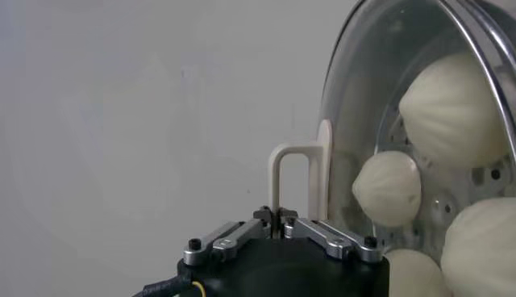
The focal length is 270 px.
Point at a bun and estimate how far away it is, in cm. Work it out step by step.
Location: (387, 188)
Opposite edges: (387, 151), (387, 227)
Span in pixels = 227 - 151 = 76 px
Physical span ≈ 7.6 cm
Depth = focal length · physical span / span in pixels = 270 · 7.6 / 76 = 27.0 cm
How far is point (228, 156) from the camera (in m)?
0.519
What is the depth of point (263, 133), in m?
0.516
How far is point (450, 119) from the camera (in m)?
0.166
